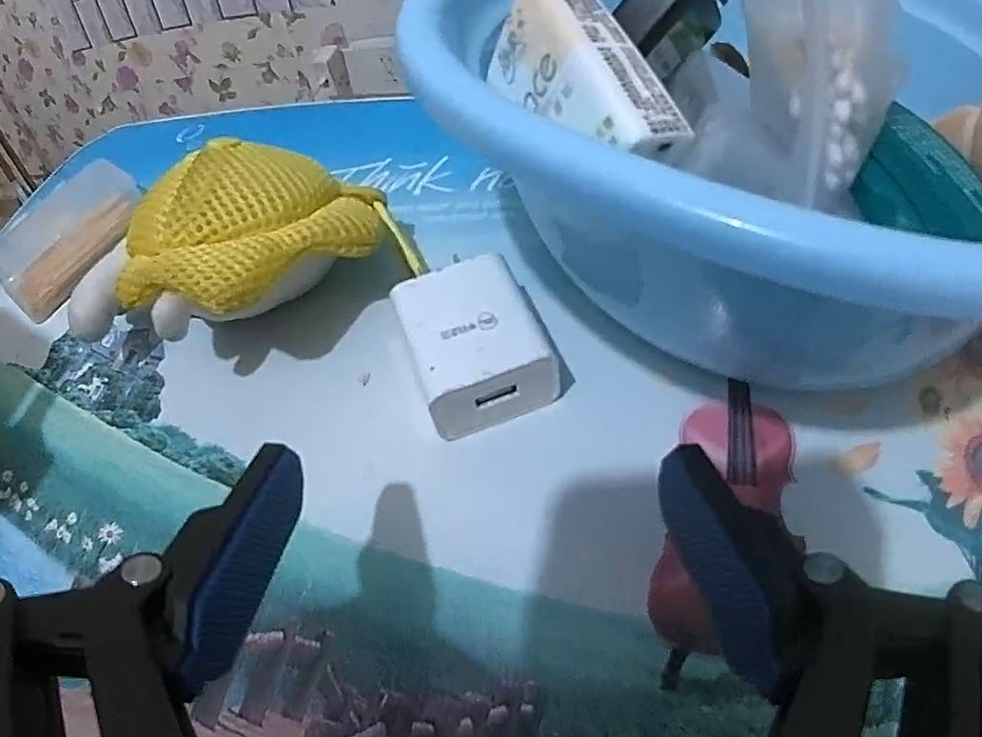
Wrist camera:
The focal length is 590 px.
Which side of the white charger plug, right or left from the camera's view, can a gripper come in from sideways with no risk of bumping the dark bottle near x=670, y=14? left
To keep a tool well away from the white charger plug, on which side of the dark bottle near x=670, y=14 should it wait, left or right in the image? right
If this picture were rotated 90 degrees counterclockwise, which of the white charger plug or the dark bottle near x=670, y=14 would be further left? the dark bottle
